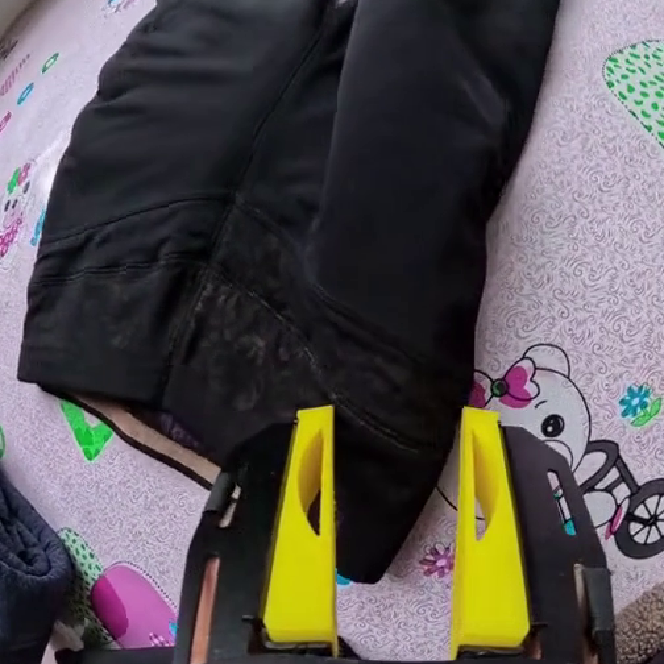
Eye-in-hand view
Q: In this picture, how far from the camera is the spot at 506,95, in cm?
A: 19.8
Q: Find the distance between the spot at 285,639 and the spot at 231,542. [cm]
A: 2.6
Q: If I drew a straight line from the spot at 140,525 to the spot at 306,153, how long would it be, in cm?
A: 31.8
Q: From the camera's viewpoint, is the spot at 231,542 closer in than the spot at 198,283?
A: yes
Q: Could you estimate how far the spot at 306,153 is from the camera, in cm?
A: 22.9
